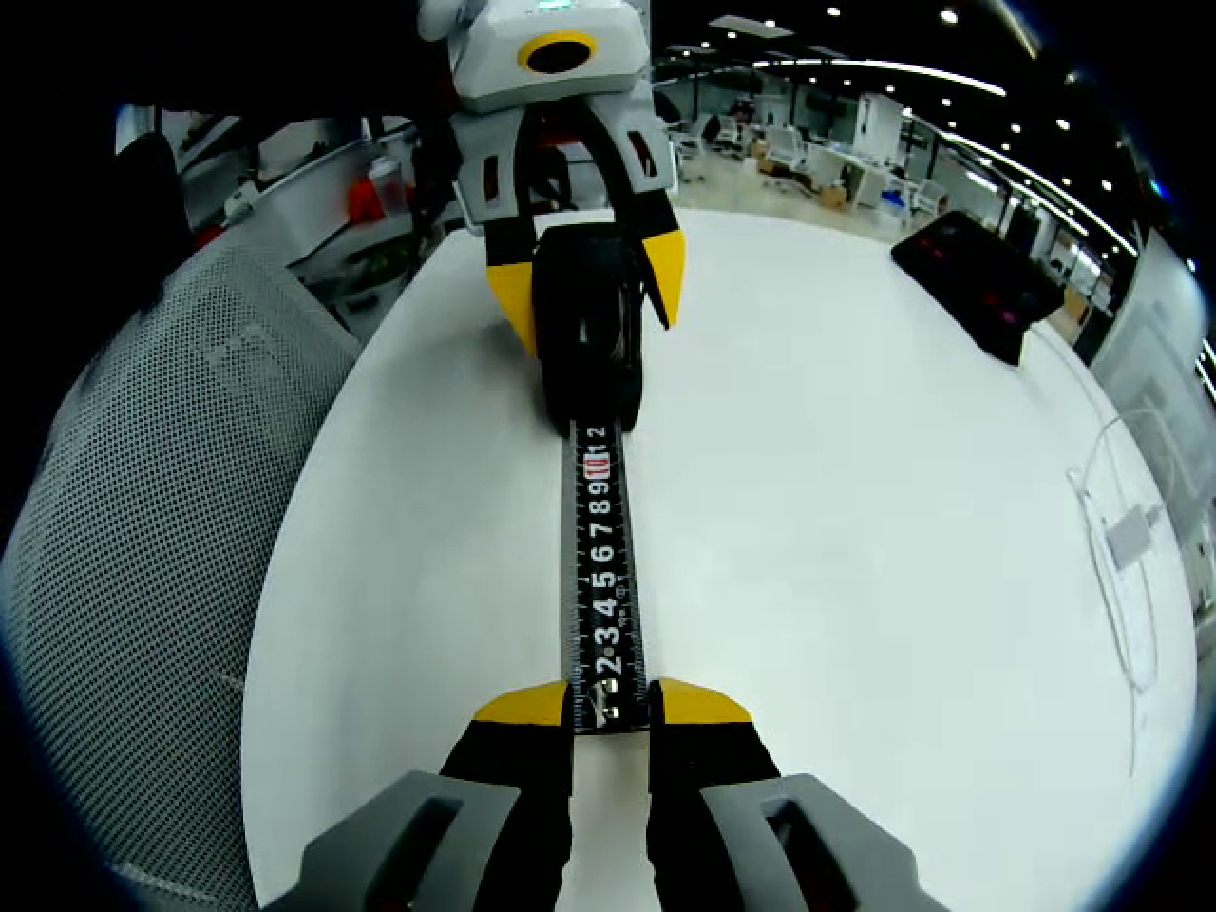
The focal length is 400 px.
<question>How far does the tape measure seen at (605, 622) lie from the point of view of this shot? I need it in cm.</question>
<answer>12.6 centimetres</answer>
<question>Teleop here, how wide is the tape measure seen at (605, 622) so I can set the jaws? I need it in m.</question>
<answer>0.023 metres</answer>
